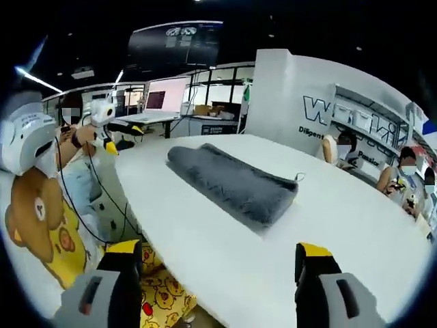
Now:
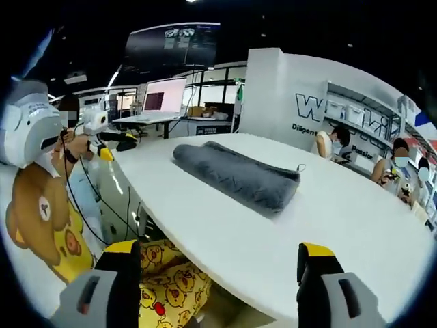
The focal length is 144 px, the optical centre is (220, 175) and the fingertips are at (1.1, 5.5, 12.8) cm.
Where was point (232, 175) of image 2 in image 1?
[221, 183]
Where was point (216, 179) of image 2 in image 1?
[205, 186]
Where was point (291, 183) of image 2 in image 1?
[287, 194]
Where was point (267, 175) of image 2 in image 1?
[261, 184]
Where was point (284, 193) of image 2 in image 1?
[276, 205]
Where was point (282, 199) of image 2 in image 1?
[272, 213]
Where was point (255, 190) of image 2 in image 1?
[243, 201]
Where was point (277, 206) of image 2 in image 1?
[266, 220]
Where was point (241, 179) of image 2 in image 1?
[230, 188]
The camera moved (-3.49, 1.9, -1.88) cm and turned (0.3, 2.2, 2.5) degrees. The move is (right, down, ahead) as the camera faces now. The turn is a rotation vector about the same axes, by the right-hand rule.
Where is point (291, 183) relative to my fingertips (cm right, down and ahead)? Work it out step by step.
Same point in image 1: (287, 194)
Lens distortion: too large to triangulate
Estimated depth ~ 32.4 cm
Right of the camera ~ 17.8 cm
Down from the camera ~ 1.9 cm
From the fingertips = (right, down, depth) - fingertips = (17.8, 1.9, 32.4) - (1.1, 5.5, 12.8) = (16.7, -3.6, 19.6) cm
Would the fingertips close on that exact spot? no
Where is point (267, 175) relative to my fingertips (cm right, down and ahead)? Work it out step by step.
Same point in image 1: (261, 184)
Lens distortion: small
With the camera's turn undone = (261, 184) rotated by (-0.3, -2.2, -2.5) degrees = (255, 183)
Disparity in x = 255 - 267 = -12 px
Pixels from centre = 255 - 220 = 35 px
Depth = (focal length * move right - pixels from centre * move ahead) / disparity = (144 * (-3.49) - 35 * (-1.88)) / (-12) = (-502.56 - (-65.8)) / (-12) = -436.76 / (-12) = 36.4 cm
Right of the camera ~ 12.4 cm
Down from the camera ~ -0.1 cm
From the fingertips = (right, down, depth) - fingertips = (12.4, -0.1, 36.4) - (1.1, 5.5, 12.8) = (11.3, -5.6, 23.6) cm
Would the fingertips close on that exact spot? no
